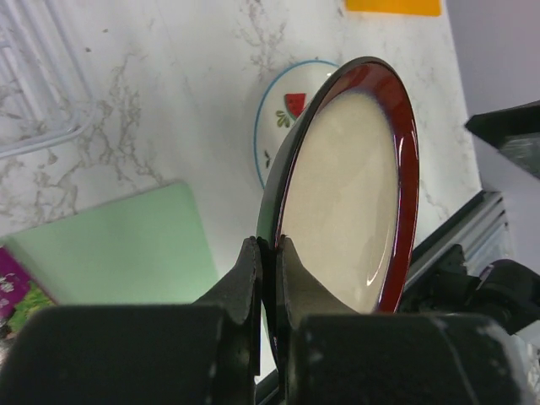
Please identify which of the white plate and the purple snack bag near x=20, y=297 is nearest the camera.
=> purple snack bag
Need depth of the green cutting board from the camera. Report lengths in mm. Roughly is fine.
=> 290
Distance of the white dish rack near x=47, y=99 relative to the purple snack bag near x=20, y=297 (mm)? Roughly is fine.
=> 144
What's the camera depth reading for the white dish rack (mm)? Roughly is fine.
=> 247
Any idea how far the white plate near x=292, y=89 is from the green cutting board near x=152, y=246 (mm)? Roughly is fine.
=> 229
